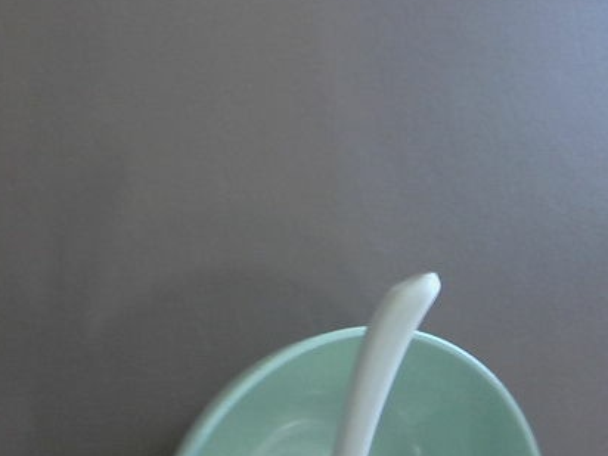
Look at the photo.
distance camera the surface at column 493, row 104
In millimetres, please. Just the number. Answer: 306
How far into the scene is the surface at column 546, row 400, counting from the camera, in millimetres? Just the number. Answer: 307
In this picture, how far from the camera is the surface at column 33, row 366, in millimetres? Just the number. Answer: 232
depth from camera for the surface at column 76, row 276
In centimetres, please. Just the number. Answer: 23.8
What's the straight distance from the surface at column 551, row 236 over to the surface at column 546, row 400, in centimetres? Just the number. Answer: 7.2
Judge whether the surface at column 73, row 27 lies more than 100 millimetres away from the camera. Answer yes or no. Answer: Yes
